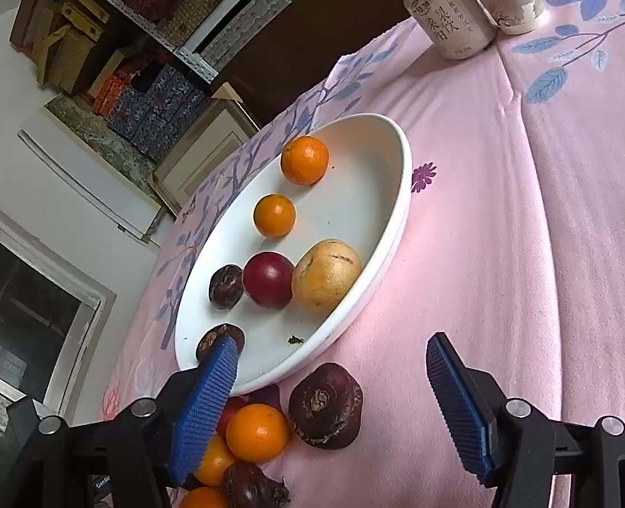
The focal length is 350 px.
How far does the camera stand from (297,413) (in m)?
0.164

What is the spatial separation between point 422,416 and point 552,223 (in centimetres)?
10.7

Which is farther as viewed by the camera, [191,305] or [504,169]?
[191,305]

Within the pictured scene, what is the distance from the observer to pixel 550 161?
150 millimetres

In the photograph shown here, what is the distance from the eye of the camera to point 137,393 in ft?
1.282

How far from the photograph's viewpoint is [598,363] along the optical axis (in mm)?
91

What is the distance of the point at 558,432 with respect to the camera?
64 mm

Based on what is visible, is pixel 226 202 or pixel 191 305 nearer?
pixel 191 305

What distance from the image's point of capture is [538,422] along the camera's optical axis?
6.3 cm

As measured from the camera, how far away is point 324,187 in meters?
0.309

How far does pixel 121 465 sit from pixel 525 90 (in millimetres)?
278

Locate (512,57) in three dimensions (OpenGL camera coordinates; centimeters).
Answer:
(15.9, 15.9, -21.5)

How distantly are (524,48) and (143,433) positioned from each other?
1.086 ft

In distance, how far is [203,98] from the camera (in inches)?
50.53

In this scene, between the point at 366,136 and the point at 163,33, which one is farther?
the point at 163,33

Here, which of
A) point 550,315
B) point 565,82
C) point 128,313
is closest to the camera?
point 550,315

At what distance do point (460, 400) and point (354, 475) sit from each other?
0.316 feet

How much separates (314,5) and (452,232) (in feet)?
3.387

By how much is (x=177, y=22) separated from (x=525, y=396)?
4.396ft

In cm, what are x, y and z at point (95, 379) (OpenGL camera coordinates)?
(-82.0, -46.8, -106.5)

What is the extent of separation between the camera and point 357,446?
0.499 feet

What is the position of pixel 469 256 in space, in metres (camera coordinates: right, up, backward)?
(0.080, -0.001, -0.167)

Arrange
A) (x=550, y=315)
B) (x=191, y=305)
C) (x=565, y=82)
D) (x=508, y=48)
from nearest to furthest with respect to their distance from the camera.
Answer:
(x=550, y=315) → (x=565, y=82) → (x=508, y=48) → (x=191, y=305)
